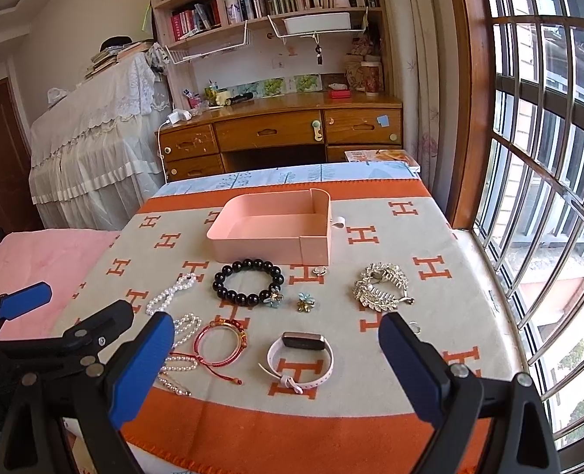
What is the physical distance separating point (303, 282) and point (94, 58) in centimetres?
193.5

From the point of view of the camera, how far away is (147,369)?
0.08 meters

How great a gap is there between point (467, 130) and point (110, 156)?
5.474 feet

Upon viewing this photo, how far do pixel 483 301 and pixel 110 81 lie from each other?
6.108 feet

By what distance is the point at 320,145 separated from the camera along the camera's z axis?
3.751ft

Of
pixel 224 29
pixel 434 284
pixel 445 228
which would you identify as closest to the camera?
pixel 434 284

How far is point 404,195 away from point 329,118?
0.69 metres

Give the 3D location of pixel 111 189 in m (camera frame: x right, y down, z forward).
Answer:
(-1.076, -0.292, 1.303)

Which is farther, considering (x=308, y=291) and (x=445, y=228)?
(x=445, y=228)

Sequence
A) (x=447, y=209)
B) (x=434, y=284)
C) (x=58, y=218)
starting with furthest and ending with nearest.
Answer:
(x=58, y=218) > (x=447, y=209) > (x=434, y=284)

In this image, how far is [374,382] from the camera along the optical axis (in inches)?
8.75

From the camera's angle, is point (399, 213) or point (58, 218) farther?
point (58, 218)

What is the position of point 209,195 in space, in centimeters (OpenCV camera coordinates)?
(-19.1, -9.7, 59.1)

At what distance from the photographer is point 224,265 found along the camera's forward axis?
370 mm

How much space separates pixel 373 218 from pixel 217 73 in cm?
153.2

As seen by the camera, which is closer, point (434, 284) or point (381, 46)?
point (434, 284)

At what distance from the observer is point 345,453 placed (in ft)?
0.56

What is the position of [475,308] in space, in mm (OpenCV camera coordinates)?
(227, 86, 262)

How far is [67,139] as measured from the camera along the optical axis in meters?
1.24

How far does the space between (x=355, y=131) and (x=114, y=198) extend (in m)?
1.40

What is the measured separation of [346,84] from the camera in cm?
135.9

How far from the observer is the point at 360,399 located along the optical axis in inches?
8.28

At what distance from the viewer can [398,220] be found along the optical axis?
42.0 centimetres
